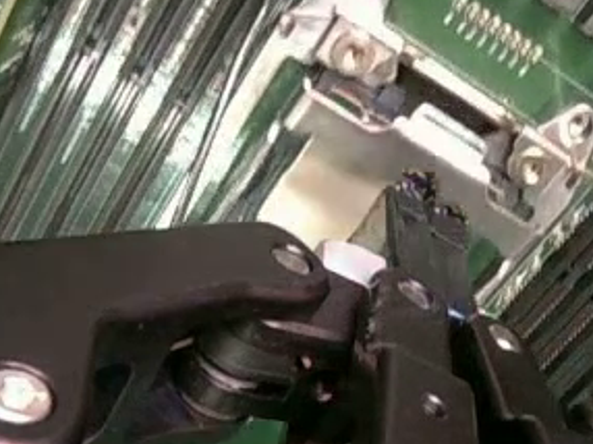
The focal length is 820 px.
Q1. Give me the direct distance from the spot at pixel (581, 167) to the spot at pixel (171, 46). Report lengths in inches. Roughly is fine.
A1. It's about 4 in.

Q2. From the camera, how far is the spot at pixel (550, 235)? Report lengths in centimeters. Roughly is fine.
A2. Roughly 19 cm from the viewpoint.

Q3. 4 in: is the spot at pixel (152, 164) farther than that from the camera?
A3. yes

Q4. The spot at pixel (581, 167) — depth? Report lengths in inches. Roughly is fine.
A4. 7 in or so.

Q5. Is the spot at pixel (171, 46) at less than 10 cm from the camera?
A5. no

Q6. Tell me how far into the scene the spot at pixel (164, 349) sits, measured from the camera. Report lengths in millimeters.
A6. It's 99 mm away.

